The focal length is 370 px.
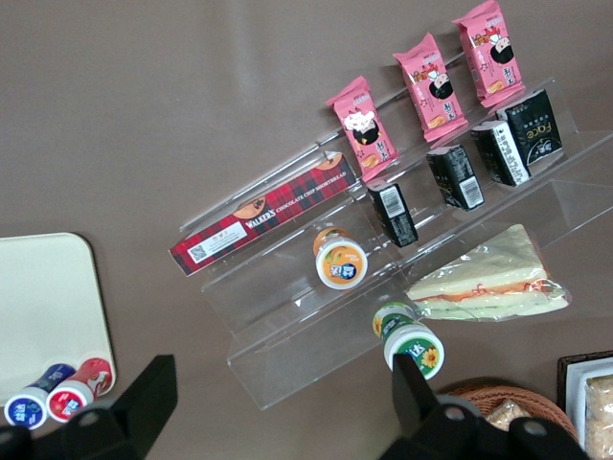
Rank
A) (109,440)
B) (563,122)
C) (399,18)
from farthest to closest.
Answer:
1. (399,18)
2. (563,122)
3. (109,440)

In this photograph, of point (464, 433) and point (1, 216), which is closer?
point (464, 433)

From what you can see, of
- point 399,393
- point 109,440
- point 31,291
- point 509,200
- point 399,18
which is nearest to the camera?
point 109,440

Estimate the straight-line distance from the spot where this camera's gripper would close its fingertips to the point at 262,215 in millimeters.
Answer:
299

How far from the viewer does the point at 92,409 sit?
0.326ft

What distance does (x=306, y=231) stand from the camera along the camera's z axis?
530 mm

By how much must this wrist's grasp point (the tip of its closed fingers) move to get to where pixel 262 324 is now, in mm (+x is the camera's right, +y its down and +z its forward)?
(-57, 78, 361)

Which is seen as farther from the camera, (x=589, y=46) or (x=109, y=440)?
(x=589, y=46)

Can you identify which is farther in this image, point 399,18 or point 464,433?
point 399,18

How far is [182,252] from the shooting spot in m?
0.444

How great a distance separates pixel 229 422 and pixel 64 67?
1.942 ft

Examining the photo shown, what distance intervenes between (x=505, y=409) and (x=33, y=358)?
75.6 cm

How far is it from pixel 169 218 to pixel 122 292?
139 mm

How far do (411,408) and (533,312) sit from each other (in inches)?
11.42

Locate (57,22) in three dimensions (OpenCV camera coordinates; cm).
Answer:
(-34.0, -28.0, 49.2)

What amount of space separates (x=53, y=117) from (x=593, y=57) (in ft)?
2.555

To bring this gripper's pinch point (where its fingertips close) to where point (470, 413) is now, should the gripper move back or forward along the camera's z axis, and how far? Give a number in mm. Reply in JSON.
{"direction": "back", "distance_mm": 60}

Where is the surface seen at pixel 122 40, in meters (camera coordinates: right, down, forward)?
(-0.258, -0.259, 0.499)

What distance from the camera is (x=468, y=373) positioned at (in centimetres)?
62.0

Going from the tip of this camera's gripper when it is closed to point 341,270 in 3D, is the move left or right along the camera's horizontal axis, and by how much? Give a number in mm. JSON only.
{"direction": "right", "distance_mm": 43}

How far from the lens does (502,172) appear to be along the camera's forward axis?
1.395 ft

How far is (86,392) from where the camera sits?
50.9 centimetres

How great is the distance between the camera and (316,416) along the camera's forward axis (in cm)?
61.9

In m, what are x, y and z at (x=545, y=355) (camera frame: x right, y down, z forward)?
(0.399, 0.212, 0.621)

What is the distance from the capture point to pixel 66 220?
540mm

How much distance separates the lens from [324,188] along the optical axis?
438mm

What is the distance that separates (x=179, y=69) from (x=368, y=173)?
0.982 feet
